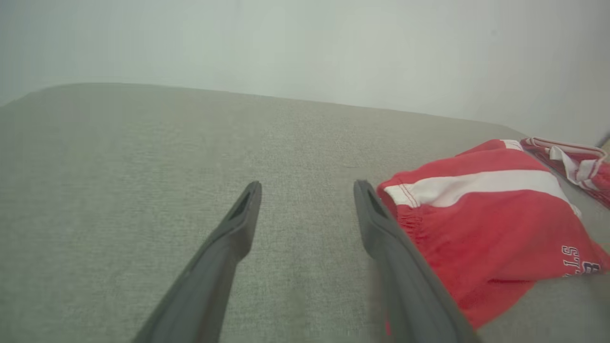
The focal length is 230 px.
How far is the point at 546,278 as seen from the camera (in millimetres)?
199

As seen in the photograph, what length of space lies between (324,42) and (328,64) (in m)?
0.05

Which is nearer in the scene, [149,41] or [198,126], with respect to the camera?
[198,126]

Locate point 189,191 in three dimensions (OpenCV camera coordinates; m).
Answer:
(-0.105, 0.009, 0.205)

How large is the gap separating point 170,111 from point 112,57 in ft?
1.17

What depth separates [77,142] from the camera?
228mm

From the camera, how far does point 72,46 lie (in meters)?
0.46

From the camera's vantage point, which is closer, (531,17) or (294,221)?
(294,221)

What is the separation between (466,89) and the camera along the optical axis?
2.304 feet

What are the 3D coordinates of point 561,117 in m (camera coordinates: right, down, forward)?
(0.991, -0.247, 0.838)

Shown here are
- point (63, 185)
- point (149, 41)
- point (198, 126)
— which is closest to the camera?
point (63, 185)

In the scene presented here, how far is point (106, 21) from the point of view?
1.472ft

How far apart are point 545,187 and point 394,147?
17.0cm

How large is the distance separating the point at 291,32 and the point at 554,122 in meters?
1.06

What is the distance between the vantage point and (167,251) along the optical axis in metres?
0.17

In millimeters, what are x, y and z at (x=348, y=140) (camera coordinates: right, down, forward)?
(59, -57, 325)

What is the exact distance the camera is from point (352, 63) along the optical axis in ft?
1.97

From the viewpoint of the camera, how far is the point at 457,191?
20.3cm

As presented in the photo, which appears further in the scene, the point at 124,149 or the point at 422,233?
the point at 124,149

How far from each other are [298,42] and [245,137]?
38.9 centimetres

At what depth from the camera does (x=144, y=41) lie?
485 millimetres

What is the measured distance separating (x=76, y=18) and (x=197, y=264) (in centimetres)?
67.7

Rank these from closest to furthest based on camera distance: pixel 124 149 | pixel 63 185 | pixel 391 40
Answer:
pixel 63 185, pixel 124 149, pixel 391 40
